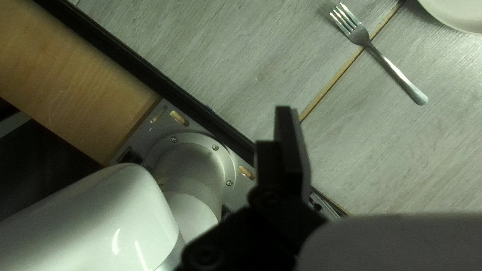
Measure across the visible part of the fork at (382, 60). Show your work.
Physical size ≈ 17.6 cm
Endpoints: (334, 8), (423, 105)
Apparent size = √((423 − 334)² + (105 − 8)²) = 132 px
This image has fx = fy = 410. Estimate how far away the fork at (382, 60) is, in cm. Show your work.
Distance from the camera = focal length × physical size / apparent size = 410 × 17.6 / 132 = 54.7 cm
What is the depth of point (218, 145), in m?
0.535
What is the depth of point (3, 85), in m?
0.526
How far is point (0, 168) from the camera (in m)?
0.725
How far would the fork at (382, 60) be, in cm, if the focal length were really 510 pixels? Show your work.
Distance from the camera = focal length × physical size / apparent size = 510 × 17.6 / 132 = 68.0 cm
